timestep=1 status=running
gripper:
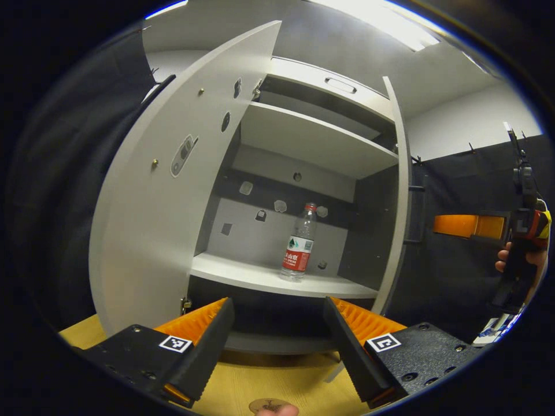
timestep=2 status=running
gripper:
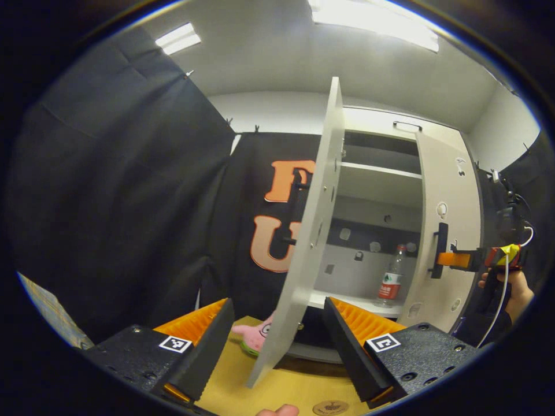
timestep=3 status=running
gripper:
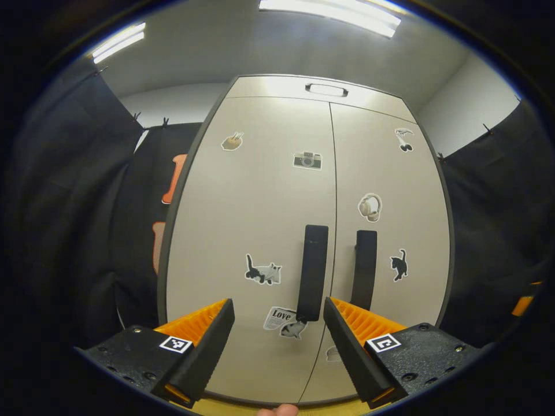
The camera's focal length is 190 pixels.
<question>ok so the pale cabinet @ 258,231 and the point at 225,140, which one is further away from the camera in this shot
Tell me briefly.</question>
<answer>The point at 225,140, it's more distant.</answer>
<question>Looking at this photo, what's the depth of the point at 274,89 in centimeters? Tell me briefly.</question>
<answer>Depth: 41.8 cm.</answer>
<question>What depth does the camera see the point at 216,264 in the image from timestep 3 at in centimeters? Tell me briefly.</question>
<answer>It's 26.3 cm away.</answer>
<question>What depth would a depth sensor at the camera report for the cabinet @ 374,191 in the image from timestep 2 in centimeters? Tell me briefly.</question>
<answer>The depth is 60.4 cm.</answer>
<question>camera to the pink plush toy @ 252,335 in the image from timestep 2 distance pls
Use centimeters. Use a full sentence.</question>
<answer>The pink plush toy @ 252,335 in the image from timestep 2 sits about 50.2 cm away.</answer>
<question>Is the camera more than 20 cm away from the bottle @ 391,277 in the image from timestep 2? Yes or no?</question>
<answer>Yes</answer>
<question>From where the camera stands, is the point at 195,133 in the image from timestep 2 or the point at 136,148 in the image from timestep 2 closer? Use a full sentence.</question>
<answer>It looks like the point at 136,148 in the image from timestep 2 is nearer.</answer>
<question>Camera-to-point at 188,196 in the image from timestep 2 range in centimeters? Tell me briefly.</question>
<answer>The depth is 76.7 cm.</answer>
